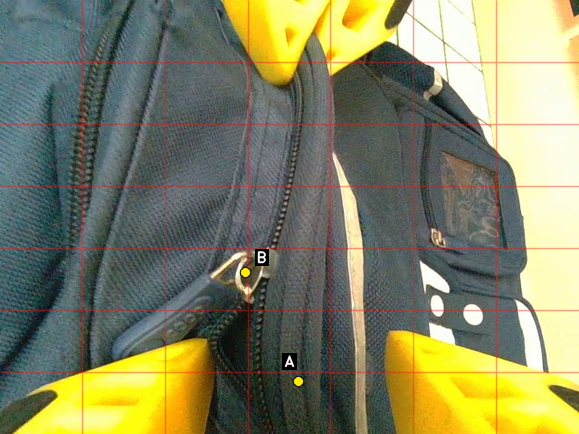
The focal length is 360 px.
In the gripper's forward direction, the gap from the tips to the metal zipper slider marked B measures 0.7 cm.
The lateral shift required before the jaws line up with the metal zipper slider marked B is 1.3 cm to the left.
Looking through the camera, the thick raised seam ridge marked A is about 8.6 cm away.
